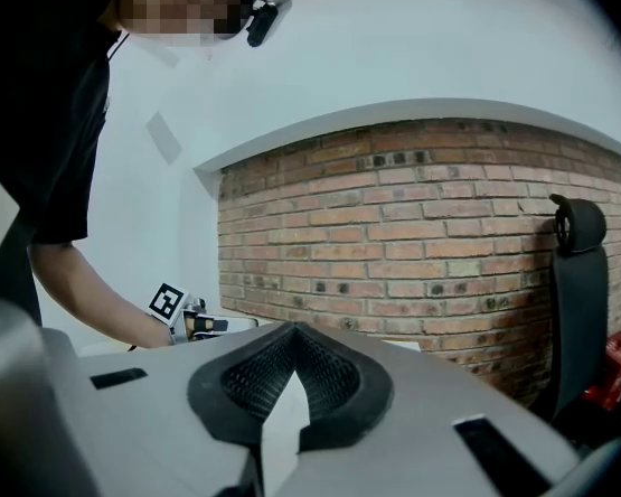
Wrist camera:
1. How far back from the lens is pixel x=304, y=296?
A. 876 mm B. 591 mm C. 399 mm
B.
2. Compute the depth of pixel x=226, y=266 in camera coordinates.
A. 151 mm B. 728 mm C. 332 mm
B.
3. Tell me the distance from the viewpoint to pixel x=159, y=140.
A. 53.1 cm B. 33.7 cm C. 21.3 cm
A.
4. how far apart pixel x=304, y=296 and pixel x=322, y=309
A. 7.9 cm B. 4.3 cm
A.
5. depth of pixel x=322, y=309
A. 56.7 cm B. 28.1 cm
A.
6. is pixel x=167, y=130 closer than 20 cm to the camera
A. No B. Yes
A.
